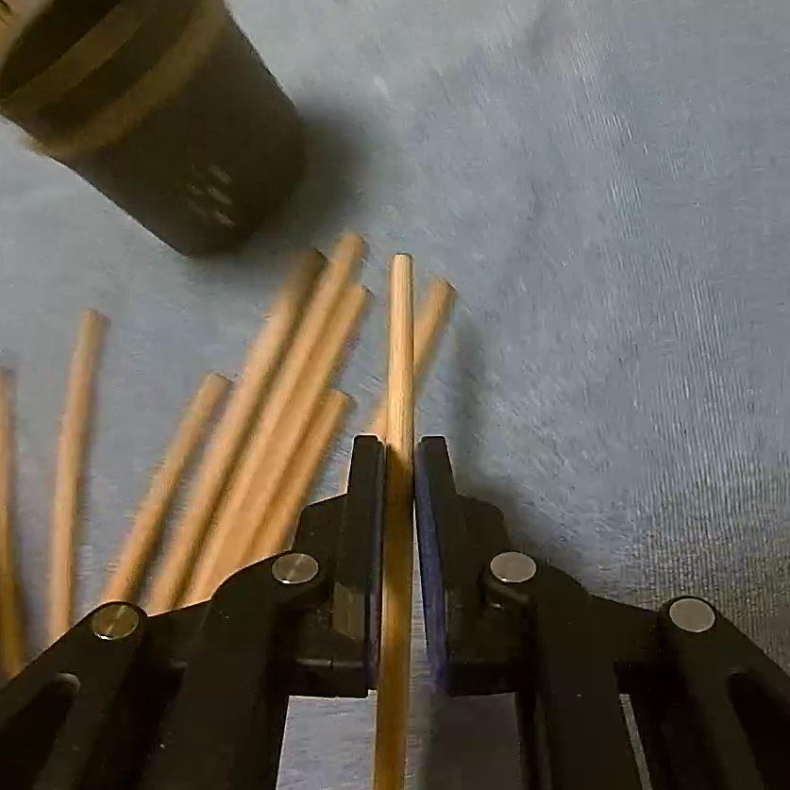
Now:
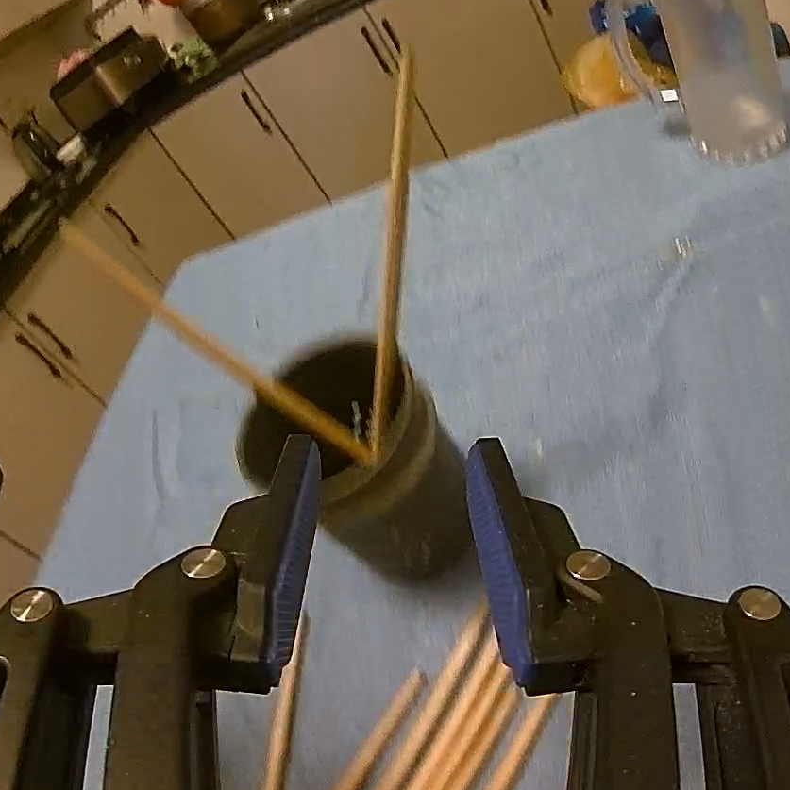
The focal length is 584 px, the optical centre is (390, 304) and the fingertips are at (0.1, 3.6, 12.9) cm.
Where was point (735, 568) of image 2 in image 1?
[642, 232]
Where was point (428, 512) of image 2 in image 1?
[217, 138]
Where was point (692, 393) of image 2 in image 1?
[583, 24]
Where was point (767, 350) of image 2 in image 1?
out of view
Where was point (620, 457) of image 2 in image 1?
[486, 90]
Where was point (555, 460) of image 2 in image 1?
[401, 96]
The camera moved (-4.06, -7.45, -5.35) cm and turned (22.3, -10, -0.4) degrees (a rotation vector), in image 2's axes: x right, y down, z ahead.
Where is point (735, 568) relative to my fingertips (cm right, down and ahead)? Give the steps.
In image 1: (642, 232)
Lens distortion: too large to triangulate
Depth ≈ 20.2 cm
Right of the camera ≈ 15.1 cm
Down from the camera ≈ 11.5 cm
Offset = (right, down, depth) - fingertips = (15.1, 11.5, 20.2) - (0.1, 3.6, 12.9) = (15.0, 7.9, 7.3) cm
Is that point where the fingertips would close? no
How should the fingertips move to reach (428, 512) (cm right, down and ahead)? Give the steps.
In image 1: (217, 138)
Lens distortion: too large to triangulate
Depth ≈ 24.4 cm
Right of the camera ≈ 1.7 cm
Down from the camera ≈ 9.1 cm
Offset = (right, down, depth) - fingertips = (1.7, 9.1, 24.4) - (0.1, 3.6, 12.9) = (1.6, 5.5, 11.5) cm
Is that point where the fingertips would close? no
